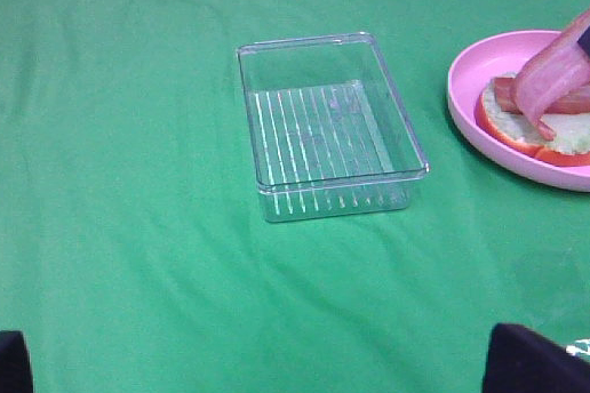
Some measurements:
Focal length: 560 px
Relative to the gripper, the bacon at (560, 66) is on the right.
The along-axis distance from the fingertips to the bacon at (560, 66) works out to 35.7 cm.
